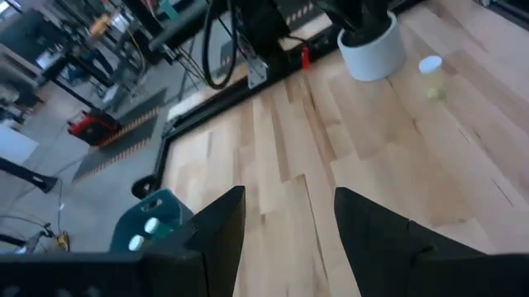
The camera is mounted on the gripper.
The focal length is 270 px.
(1) A stop to keep the bottle at (157, 228) from being dragged toward the gripper should go on which side of the bottle at (157, 228), left or right, in the camera's view?
Solution: Right.
(2) From the camera's view, which side of the gripper is the bottle at (157, 228) on, left or right?
Solution: Left.
